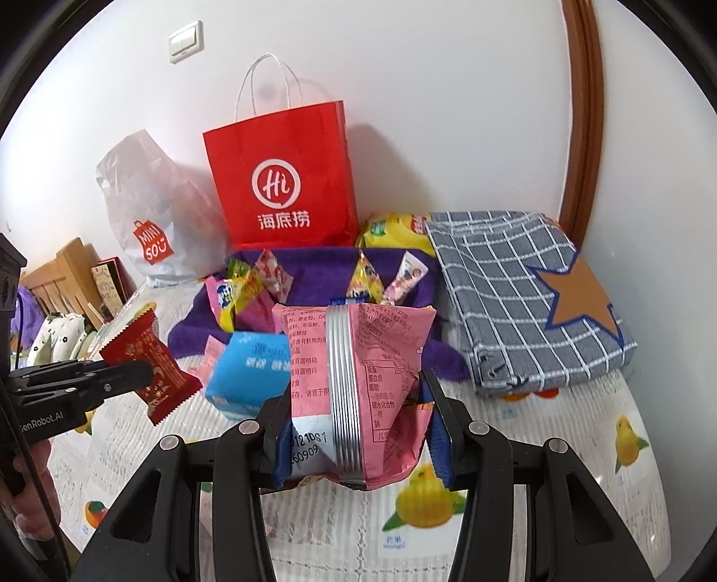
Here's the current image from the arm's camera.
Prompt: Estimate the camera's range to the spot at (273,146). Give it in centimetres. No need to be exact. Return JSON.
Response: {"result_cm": 35}

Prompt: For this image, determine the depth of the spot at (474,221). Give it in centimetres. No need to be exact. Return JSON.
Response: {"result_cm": 44}

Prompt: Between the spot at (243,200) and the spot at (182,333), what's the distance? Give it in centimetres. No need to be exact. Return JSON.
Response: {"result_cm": 24}

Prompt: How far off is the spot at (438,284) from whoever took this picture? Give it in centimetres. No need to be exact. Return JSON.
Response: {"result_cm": 39}

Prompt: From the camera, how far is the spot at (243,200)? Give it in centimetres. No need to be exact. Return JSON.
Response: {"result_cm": 41}

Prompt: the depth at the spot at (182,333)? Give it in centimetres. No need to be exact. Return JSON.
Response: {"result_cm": 32}

